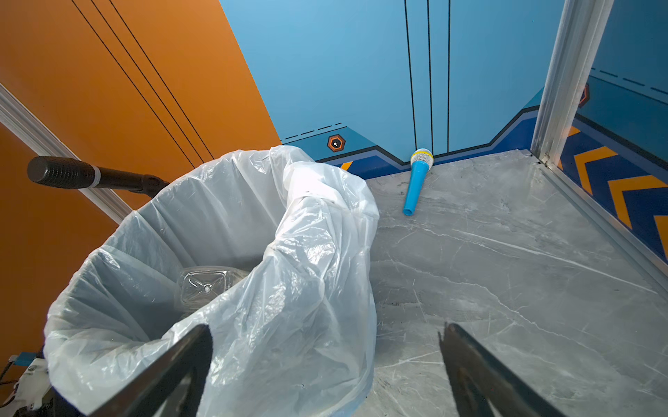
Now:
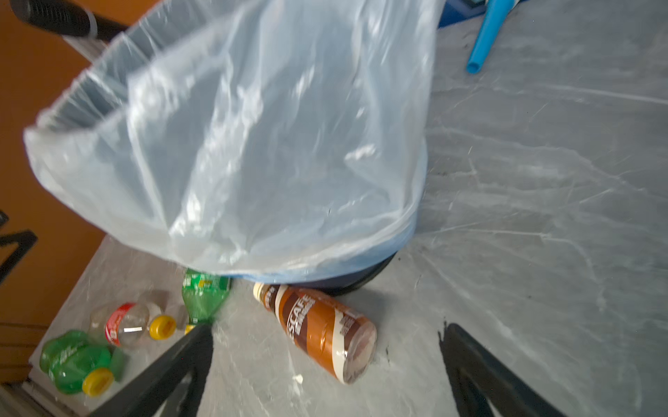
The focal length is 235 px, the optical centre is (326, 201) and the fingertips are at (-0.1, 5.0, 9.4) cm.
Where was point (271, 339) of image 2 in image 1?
out of view
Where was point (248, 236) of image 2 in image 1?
out of view
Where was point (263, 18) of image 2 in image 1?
[265, 280]
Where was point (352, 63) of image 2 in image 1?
[319, 300]
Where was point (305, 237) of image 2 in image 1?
[283, 414]
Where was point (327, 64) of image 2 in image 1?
[304, 305]
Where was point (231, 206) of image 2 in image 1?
[231, 405]
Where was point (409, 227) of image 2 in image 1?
[367, 385]
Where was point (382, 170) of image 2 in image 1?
[341, 352]
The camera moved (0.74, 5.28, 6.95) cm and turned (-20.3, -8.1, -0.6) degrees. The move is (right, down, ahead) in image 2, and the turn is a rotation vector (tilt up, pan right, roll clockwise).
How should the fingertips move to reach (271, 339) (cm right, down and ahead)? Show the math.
Same point in image 1: out of view, so can't triangulate
Depth ≈ 30.0 cm
Right of the camera ≈ -7.0 cm
Down from the camera ≈ 16.5 cm
From the fingertips = (right, down, depth) − fingertips = (-7.0, 16.5, 30.0) − (-0.1, 5.0, 9.4) = (-6.9, 11.5, 20.6) cm
Between the fingers? no
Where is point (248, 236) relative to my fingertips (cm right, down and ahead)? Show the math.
Same point in image 1: out of view, so can't triangulate
Depth ≈ 11.6 cm
Right of the camera = (x − centre x) × depth ÷ focal length = (248 − 326) × 11.6 ÷ 235 = -3.9 cm
Down from the camera = (y − centre y) × depth ÷ focal length = (236 − 201) × 11.6 ÷ 235 = 1.7 cm
From the fingertips = (right, down, depth) − fingertips = (-3.9, 1.7, 11.6) − (-0.1, 5.0, 9.4) = (-3.8, -3.3, 2.2) cm
Between the fingers? no
